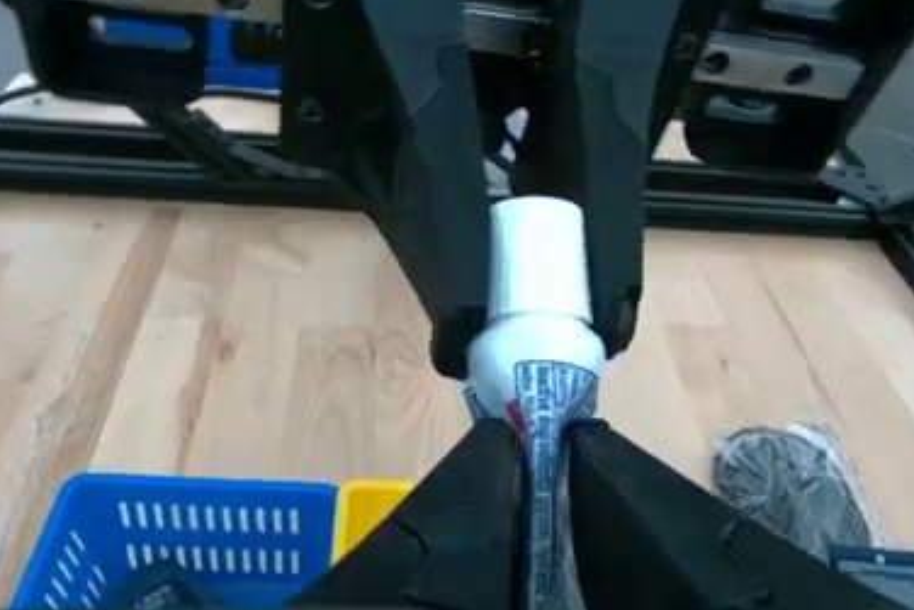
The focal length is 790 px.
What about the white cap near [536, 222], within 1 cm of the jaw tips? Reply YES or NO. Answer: NO
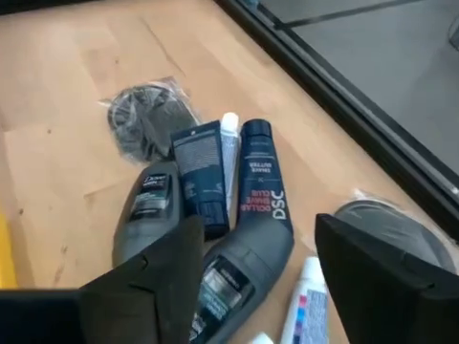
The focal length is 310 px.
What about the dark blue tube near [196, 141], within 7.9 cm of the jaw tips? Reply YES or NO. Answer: NO
